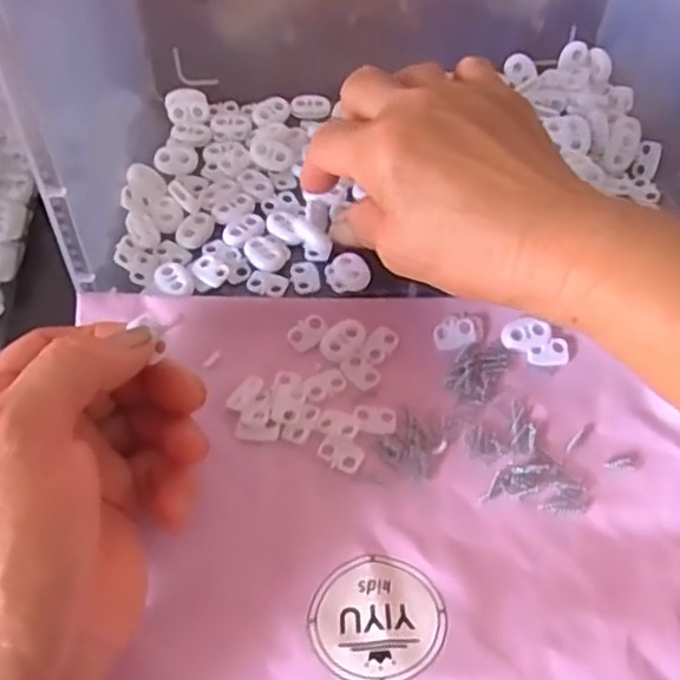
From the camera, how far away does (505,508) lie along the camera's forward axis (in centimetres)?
29.2

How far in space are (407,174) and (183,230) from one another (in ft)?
0.431

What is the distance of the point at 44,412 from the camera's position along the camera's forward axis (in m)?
0.224

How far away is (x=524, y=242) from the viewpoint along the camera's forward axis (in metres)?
0.261

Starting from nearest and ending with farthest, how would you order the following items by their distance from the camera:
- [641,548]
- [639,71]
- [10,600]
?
[10,600] → [641,548] → [639,71]

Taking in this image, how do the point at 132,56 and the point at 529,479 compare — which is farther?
the point at 132,56

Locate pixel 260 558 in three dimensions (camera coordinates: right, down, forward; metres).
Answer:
(-0.030, 0.083, 0.283)

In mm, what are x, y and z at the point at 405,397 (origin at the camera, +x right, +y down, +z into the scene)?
(28, 25, 320)

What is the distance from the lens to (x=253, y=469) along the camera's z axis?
304mm

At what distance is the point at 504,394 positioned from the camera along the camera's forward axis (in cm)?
32.0

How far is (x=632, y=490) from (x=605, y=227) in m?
0.112

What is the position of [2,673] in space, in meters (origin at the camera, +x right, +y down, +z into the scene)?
(-0.090, 0.089, 0.199)

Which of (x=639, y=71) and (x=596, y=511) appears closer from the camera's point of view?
(x=596, y=511)

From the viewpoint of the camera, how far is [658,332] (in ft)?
0.799

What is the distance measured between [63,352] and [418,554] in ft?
0.480

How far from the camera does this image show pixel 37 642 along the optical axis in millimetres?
205

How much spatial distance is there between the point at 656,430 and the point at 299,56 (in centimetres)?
26.2

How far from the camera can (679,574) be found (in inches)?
10.62

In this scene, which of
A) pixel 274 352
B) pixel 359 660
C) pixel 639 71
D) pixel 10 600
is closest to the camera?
pixel 10 600

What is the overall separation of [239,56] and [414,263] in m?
0.193

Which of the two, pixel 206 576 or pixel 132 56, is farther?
pixel 132 56

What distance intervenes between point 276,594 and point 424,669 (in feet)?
0.196

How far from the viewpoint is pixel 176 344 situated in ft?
1.070
